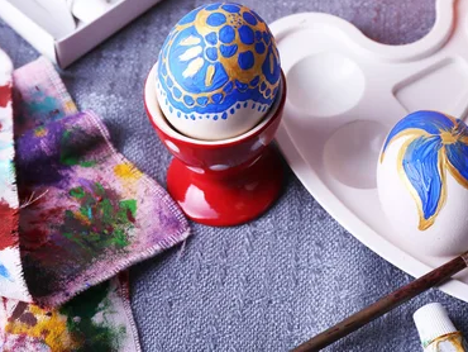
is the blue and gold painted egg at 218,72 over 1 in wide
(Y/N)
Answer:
Y
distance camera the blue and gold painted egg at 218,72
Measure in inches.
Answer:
17.2 in
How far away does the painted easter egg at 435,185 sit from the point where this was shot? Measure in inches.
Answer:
17.6 in
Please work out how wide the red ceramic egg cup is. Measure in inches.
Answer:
2.4 in
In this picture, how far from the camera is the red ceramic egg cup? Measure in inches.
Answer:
18.5 in
